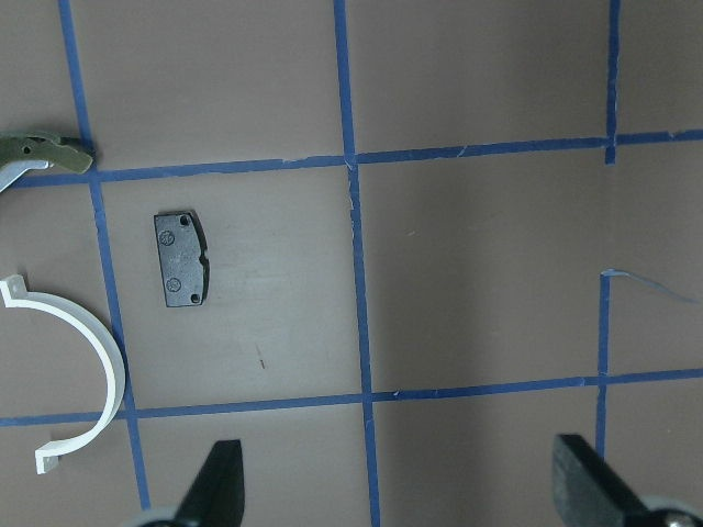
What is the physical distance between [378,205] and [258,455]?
285 millimetres

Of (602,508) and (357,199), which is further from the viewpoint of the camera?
(357,199)

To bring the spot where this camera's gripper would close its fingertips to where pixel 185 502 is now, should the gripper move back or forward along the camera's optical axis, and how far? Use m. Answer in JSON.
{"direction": "back", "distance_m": 0.047}

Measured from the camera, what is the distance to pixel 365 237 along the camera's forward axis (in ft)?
1.596

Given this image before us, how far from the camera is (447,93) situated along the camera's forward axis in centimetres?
46.2

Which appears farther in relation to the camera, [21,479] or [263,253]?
[21,479]

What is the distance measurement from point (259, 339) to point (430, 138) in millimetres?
253

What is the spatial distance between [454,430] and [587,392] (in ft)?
0.464

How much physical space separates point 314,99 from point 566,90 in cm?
22.9

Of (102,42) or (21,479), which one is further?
(21,479)

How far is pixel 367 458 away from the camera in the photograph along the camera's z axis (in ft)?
1.745

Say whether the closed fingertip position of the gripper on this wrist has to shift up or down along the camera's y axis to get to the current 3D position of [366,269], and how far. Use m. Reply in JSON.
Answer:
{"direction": "up", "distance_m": 0.054}

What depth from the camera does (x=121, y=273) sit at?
19.25 inches

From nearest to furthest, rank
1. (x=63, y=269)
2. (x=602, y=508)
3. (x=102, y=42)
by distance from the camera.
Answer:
(x=602, y=508) → (x=102, y=42) → (x=63, y=269)

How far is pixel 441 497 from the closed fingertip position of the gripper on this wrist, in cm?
43.4

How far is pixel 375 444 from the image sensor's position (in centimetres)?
52.9

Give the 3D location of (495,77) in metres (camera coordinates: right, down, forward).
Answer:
(0.128, -0.170, 0.461)

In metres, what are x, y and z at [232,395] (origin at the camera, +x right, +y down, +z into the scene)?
(-0.124, 0.132, 0.516)

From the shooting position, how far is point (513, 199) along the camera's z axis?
0.482 m

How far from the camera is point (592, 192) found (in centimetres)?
48.2

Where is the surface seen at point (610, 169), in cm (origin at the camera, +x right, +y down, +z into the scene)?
(24.0, -9.0, 47.9)

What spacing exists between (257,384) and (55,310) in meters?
0.201

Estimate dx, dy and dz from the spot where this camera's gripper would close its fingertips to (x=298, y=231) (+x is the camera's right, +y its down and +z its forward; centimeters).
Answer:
(-6.6, -9.0, 32.4)

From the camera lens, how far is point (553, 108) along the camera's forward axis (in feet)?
1.531

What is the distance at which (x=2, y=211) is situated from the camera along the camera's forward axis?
18.72 inches

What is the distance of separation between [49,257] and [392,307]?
0.332m

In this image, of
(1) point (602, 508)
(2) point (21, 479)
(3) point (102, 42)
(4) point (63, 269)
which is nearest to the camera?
(1) point (602, 508)
